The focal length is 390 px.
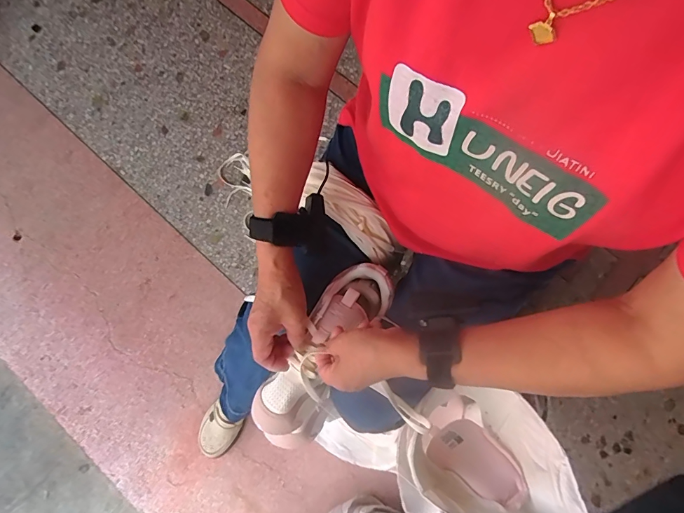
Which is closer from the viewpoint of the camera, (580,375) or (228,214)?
(580,375)

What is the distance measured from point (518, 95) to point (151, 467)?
1.048 meters

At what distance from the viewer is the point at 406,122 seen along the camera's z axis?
11.96 inches

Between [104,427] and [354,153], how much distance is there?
897mm

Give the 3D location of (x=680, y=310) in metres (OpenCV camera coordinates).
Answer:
(0.219, 0.035, 0.255)

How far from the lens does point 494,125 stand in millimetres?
258

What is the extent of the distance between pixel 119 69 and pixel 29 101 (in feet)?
0.994

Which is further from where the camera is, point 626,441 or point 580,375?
point 626,441

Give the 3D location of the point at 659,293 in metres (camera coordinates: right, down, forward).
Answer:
(0.223, 0.026, 0.276)

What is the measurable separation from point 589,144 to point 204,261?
0.903m

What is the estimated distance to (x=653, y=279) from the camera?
0.957 ft

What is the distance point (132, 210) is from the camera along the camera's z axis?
3.404 ft

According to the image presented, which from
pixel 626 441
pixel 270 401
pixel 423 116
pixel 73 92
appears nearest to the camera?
pixel 423 116

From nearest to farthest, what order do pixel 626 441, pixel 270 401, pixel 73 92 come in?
pixel 270 401 < pixel 626 441 < pixel 73 92

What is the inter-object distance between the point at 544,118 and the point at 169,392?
96.6 centimetres

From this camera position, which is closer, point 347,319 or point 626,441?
point 347,319

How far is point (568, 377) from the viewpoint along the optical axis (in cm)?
30.1

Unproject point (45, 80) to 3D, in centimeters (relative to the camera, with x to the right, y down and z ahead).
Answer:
(-90.5, -53.7, 120.2)

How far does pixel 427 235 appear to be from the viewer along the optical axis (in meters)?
0.465

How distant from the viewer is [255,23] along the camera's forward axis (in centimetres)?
118.5

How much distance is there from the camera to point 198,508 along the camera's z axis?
0.895 meters

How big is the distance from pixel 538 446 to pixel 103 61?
1453 millimetres

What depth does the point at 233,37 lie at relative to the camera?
118.1 cm
